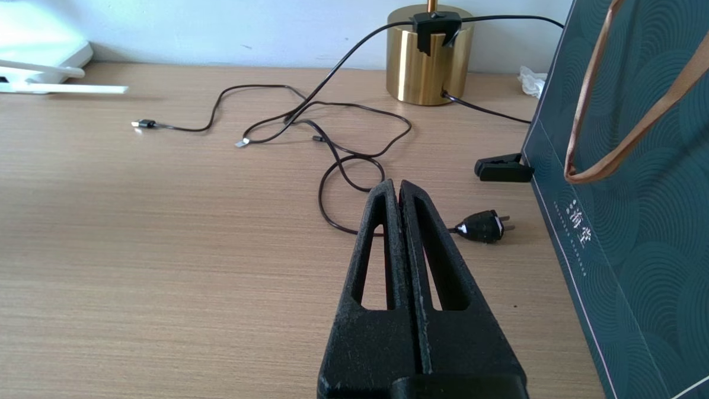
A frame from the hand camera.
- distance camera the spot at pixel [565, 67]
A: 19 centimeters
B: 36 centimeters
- B
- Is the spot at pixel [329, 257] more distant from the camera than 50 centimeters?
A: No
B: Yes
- A
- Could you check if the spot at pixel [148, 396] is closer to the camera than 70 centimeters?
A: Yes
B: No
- A
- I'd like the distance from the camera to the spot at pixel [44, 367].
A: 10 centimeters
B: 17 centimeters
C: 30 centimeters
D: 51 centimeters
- C
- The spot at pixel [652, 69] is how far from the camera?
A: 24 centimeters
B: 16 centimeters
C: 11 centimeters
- A
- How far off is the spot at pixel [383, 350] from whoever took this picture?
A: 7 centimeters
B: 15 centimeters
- A
